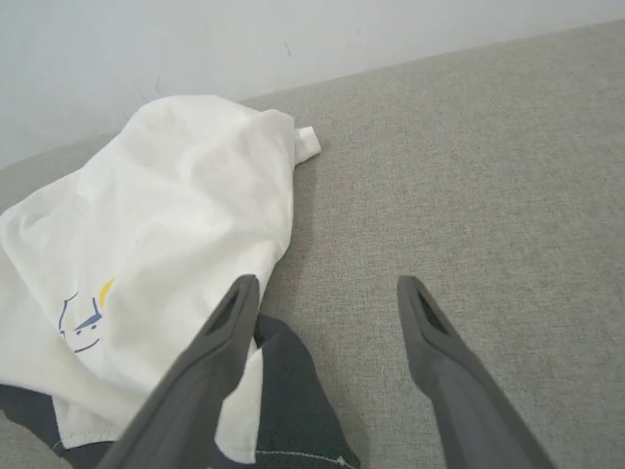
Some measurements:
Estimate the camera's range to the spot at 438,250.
20.1 centimetres from the camera.
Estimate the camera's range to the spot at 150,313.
18.7 centimetres from the camera.
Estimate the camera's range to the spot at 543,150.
22.8 centimetres from the camera.
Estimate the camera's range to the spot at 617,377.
14.2 centimetres from the camera.
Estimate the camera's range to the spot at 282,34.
51.5 centimetres from the camera.
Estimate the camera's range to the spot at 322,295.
20.6 centimetres from the camera.
